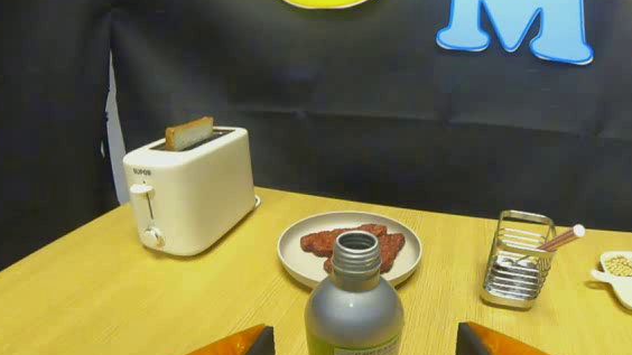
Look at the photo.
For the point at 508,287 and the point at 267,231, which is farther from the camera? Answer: The point at 267,231
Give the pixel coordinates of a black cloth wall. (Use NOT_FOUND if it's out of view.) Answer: 428,106
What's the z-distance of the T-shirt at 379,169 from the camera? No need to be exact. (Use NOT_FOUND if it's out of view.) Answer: NOT_FOUND
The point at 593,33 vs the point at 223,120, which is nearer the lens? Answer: The point at 593,33
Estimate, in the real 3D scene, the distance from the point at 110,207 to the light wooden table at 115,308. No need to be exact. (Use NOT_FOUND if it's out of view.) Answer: Approximately 32 inches
